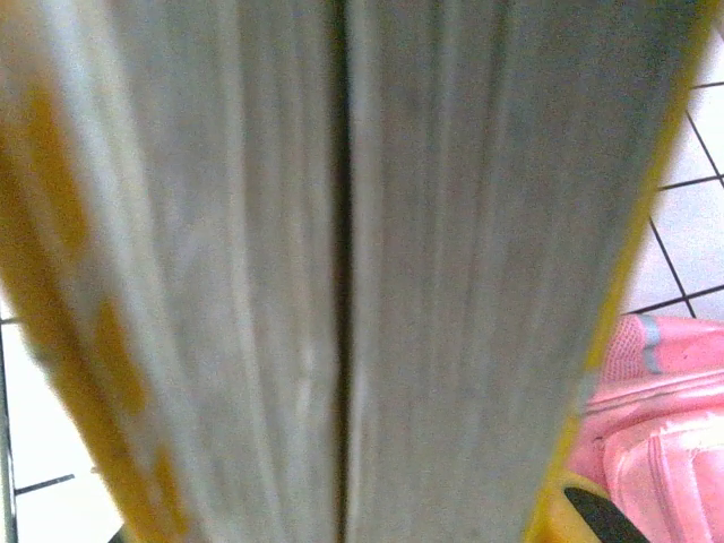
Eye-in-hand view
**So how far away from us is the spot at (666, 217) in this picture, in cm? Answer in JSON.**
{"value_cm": 39.9}

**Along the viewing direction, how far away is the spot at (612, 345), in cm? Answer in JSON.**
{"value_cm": 30.5}

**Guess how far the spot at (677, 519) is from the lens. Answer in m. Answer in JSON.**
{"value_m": 0.262}

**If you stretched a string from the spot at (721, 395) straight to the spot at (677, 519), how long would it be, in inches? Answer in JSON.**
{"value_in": 3.3}

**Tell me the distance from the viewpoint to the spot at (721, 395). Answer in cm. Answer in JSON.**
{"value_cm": 28.4}

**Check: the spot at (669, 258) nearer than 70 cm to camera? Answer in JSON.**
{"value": true}

